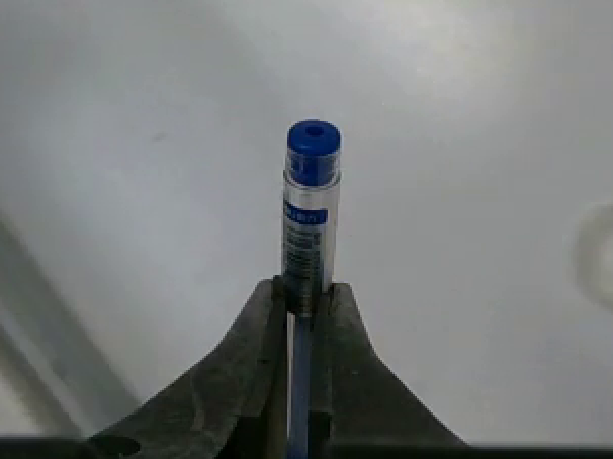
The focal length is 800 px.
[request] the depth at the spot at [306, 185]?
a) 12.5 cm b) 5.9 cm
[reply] a)
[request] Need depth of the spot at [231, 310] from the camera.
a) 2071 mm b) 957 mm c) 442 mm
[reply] c)
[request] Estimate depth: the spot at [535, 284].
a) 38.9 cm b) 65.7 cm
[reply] a)
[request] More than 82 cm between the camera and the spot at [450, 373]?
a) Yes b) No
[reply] b)
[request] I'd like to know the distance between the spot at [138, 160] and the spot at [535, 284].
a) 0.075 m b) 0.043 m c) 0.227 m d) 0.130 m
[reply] c)
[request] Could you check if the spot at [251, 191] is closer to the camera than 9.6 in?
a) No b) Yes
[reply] a)
